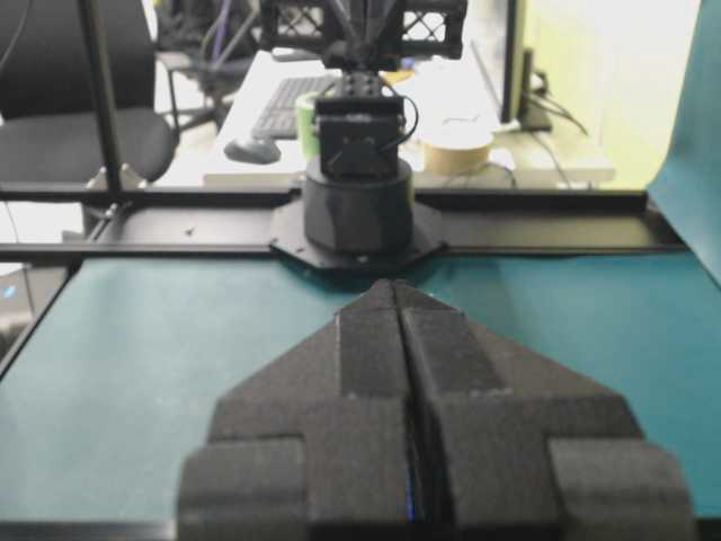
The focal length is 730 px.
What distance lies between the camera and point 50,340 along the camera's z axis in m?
0.665

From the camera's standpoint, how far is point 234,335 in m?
0.665

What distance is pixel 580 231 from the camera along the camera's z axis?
2.723ft

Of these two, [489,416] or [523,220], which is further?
[523,220]

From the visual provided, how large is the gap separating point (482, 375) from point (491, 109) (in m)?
1.166

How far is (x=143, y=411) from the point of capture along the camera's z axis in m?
0.584

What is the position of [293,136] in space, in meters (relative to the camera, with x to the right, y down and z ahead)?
(-0.096, -0.220, 1.116)

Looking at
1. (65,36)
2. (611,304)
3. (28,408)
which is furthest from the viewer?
(65,36)

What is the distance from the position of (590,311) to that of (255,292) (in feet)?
1.060

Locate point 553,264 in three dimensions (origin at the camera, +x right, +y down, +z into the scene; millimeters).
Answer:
(206, -18, 764)

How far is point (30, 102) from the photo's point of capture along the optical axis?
7.234 feet

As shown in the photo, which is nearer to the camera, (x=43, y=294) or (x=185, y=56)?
(x=43, y=294)

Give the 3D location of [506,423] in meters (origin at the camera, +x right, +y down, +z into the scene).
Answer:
(0.018, 0.017, 0.087)

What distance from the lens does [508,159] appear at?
101.9 centimetres

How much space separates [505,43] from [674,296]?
541mm

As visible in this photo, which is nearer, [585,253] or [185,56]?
[585,253]

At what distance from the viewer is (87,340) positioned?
2.176 feet

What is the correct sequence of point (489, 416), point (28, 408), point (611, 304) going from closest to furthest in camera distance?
point (489, 416)
point (28, 408)
point (611, 304)

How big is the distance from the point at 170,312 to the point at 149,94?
1.602 m

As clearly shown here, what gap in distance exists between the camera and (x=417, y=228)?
0.793m

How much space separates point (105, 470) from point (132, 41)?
5.787ft

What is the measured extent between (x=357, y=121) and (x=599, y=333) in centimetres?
28.7

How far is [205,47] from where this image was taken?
2907 mm
